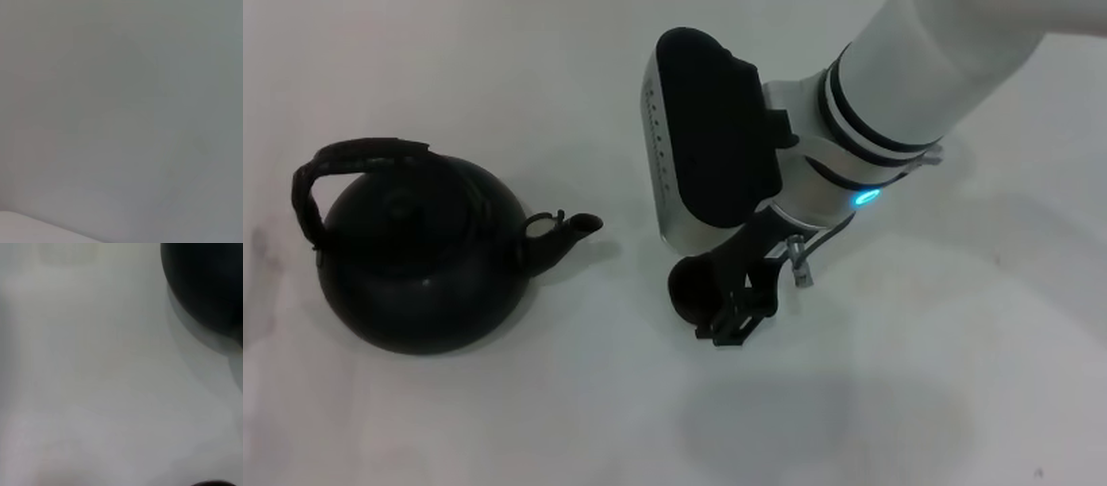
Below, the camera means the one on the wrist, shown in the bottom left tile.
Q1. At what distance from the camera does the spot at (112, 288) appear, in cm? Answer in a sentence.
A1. From where the picture was taken, the spot at (112, 288) is about 23.6 cm away.

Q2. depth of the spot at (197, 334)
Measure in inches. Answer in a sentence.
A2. Along the camera's viewing axis, the spot at (197, 334) is 8.8 in out.

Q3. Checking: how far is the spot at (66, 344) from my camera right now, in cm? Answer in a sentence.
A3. The range from the camera to the spot at (66, 344) is 22.0 cm.

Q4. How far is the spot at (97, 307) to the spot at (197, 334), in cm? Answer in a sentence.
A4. Taking depth into account, the spot at (97, 307) and the spot at (197, 334) are 7.7 cm apart.

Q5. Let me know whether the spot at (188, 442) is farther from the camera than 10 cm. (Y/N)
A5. Y

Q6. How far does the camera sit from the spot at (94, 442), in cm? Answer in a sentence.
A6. The range from the camera to the spot at (94, 442) is 19.8 cm.

